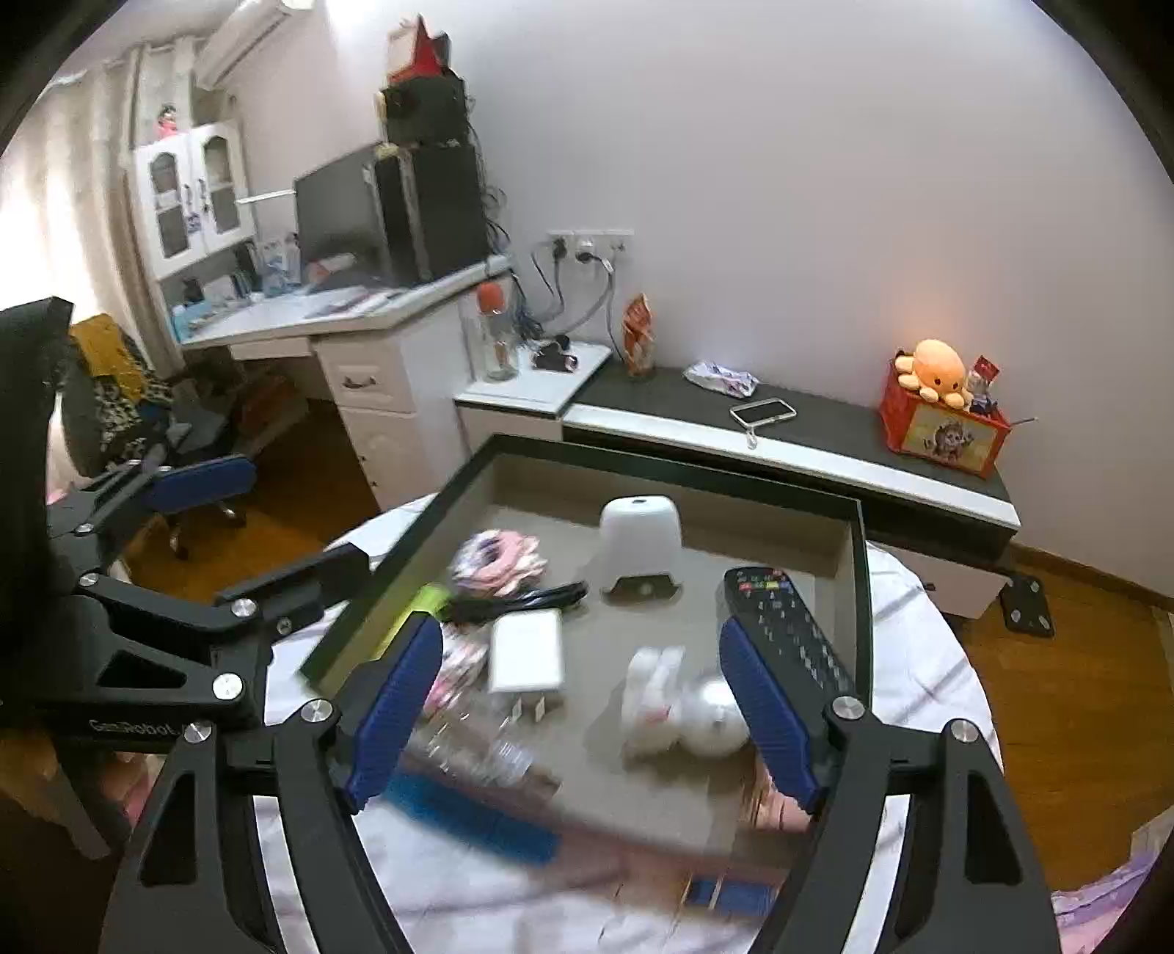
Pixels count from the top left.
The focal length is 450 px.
**Any idea how wide the white charger is in m?**
0.040 metres, roughly.

**Depth comparison between the white charger and the dark-rimmed tray: which is farther?**
My answer is the dark-rimmed tray.

**From the silver ball near (712,716), how far is the white charger near (527,650) in m?**
About 0.107 metres.

